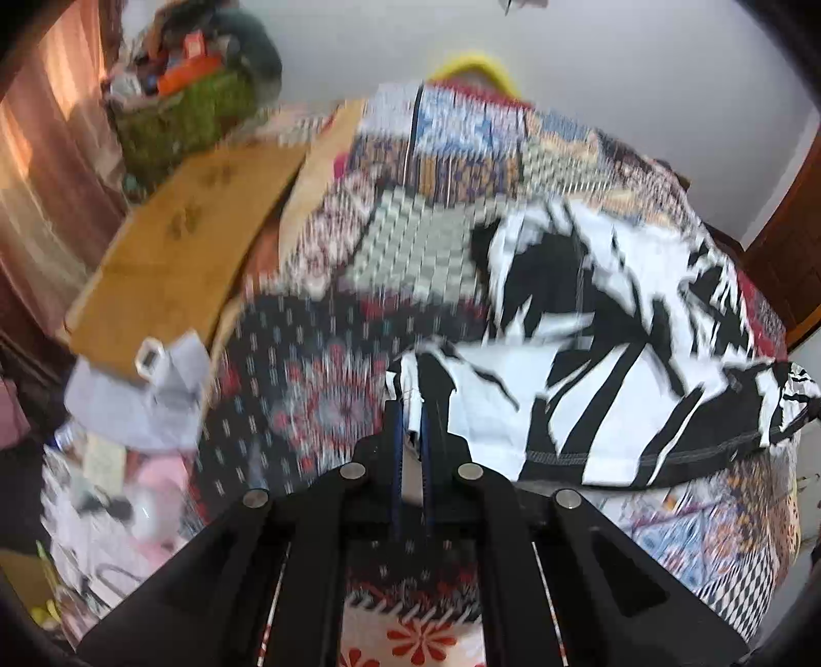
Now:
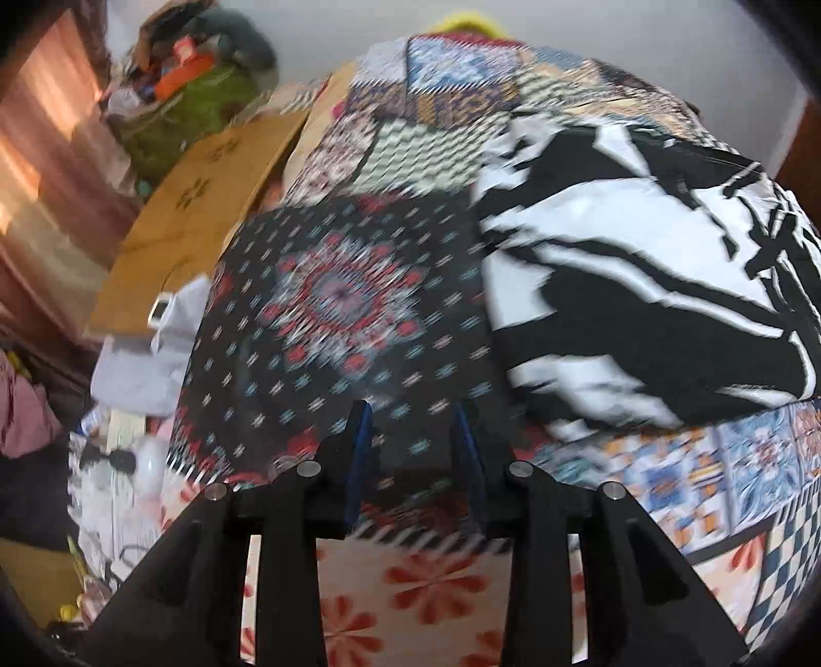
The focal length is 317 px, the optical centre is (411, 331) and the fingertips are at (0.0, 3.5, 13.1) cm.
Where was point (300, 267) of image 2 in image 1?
[305, 377]
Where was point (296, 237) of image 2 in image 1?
[301, 342]
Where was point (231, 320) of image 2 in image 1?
[239, 419]
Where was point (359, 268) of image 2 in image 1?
[360, 384]
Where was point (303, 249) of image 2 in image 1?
[307, 357]
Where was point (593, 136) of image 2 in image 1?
[589, 247]
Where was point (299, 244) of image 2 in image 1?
[303, 351]
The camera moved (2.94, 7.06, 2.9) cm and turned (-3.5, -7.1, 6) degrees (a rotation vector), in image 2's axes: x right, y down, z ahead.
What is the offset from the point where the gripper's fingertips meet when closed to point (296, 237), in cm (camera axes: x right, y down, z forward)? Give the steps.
In image 1: (301, 342)
Lens distortion: too large to triangulate
Depth by eye: about 21.7 cm
Right of the camera: about -8.6 cm
Down from the camera: about -7.0 cm
Offset = (right, down, depth) - fingertips = (-8.6, -7.0, 21.7) - (0.0, 3.5, 13.1) = (-8.6, -10.5, 8.6) cm
Would the fingertips close on that exact spot? no
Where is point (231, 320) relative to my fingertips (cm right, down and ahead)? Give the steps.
In image 1: (239, 419)
Lens distortion: too large to triangulate
Depth by eye: about 19.1 cm
Right of the camera: about -12.3 cm
Down from the camera: about -0.7 cm
Offset = (right, down, depth) - fingertips = (-12.3, -0.7, 19.1) - (0.0, 3.5, 13.1) = (-12.3, -4.2, 6.0) cm
Would the fingertips close on that exact spot? no
